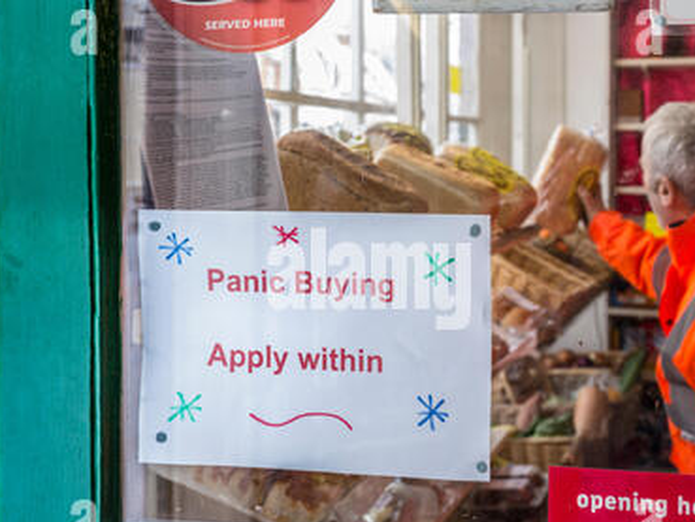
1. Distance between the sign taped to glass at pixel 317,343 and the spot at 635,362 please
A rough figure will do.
1 ft
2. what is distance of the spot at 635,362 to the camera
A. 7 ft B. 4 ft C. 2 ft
B
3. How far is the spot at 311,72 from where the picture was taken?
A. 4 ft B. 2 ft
A
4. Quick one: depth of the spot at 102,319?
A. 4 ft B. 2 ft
A
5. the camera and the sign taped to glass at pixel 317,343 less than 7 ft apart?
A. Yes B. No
A
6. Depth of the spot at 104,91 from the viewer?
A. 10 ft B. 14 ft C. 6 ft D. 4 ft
D
